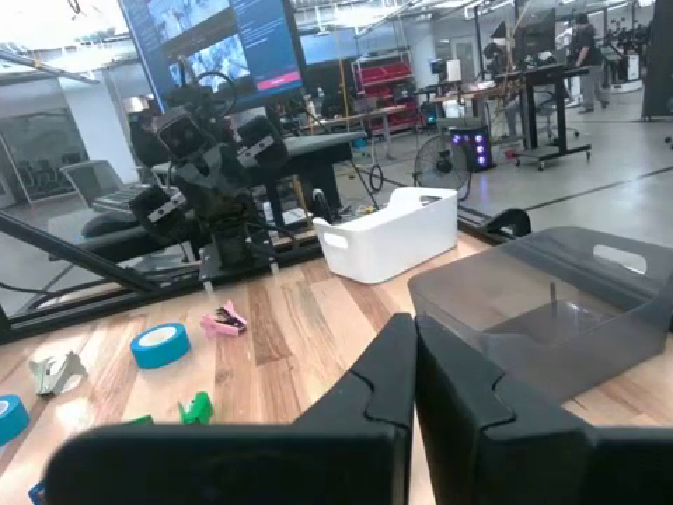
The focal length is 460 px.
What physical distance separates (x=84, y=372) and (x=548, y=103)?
490.7 cm

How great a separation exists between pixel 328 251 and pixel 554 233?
1.064 feet

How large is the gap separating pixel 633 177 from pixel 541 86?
4.228ft

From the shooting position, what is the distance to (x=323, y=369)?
45.2 cm

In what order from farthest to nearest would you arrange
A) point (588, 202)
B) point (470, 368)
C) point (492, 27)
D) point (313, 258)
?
1. point (492, 27)
2. point (588, 202)
3. point (313, 258)
4. point (470, 368)

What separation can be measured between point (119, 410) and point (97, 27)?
443.2cm

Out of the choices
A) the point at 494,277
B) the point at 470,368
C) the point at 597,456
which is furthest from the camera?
the point at 494,277

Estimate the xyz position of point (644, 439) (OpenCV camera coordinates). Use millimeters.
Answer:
(24, 15, 33)

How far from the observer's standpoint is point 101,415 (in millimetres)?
463

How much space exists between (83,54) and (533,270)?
180.24 inches

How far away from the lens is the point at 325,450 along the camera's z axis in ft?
0.117

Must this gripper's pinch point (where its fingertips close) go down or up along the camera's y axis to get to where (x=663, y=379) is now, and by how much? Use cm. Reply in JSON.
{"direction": "down", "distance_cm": 7.9}

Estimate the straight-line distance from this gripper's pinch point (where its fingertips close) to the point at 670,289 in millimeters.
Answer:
332

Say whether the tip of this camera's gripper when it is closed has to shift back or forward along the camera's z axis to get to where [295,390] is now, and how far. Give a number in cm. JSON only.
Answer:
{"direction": "forward", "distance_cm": 32.2}

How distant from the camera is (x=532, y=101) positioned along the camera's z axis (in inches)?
170.36

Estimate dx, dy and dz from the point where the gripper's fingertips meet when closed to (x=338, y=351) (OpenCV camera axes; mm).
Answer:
(-16, 84, 370)

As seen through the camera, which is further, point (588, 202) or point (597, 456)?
point (588, 202)

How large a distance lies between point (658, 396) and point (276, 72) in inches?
37.16

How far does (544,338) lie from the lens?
0.411 meters

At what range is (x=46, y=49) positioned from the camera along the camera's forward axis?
395.7cm

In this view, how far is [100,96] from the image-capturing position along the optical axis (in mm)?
4107

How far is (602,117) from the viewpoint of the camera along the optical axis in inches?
202.24

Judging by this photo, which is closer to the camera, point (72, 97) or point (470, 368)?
point (470, 368)

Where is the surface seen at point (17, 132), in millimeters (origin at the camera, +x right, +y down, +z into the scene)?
(-2630, -993, 3968)

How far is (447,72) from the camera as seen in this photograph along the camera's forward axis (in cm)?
443.3

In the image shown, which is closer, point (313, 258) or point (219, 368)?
point (219, 368)

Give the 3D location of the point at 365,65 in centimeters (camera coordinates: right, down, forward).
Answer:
(28.5, -180.5, 439.3)
